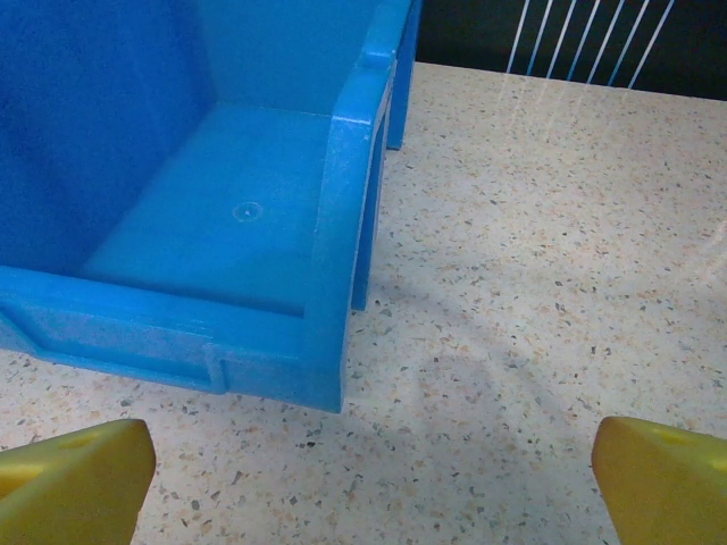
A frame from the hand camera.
Query: What's the camera depth reading for point (x=268, y=209) (centimetres)?
Result: Along the camera's viewing axis, point (x=268, y=209) is 24.7 centimeters out.
Query: Depth to point (x=659, y=265), please. (Unit: centimetres)
Result: The camera depth at point (x=659, y=265) is 23.7 centimeters.
Query: Any idea how far point (x=659, y=167) is from point (x=583, y=432) (centimetres)?
Result: The 3D distance between point (x=659, y=167) and point (x=583, y=432) comes to 21.8 centimeters.
Query: Point (x=390, y=341) is how far from point (x=304, y=38) (centimetres)?
Result: Going straight from point (x=304, y=38) to point (x=390, y=341) covers 19.9 centimeters.
